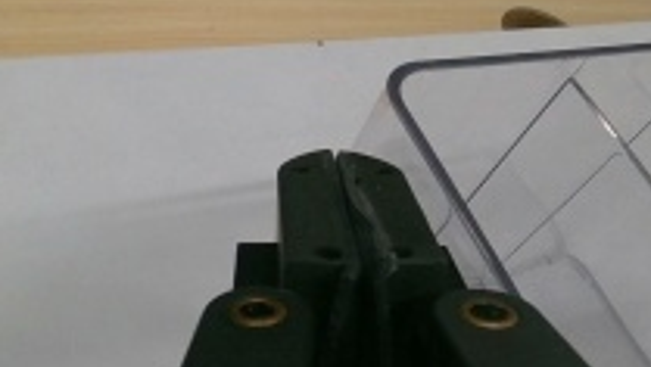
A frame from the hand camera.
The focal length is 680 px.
1. From the viewpoint of this shot, is point 113,85 under 7 inches away?
no
2. What's the range from the camera to point 197,303? Give it in inches. Tell me briefly.
Looking through the camera, point 197,303 is about 7.1 inches away.
3. Say the depth of point 151,7. Give it in inches. Tell me briefly.
The camera sees point 151,7 at a depth of 10.8 inches.
4. What depth would a depth sensor at the camera report for point 32,147? Give it in inches. Tell me briefly.
Seen from the camera, point 32,147 lies at a depth of 7.6 inches.
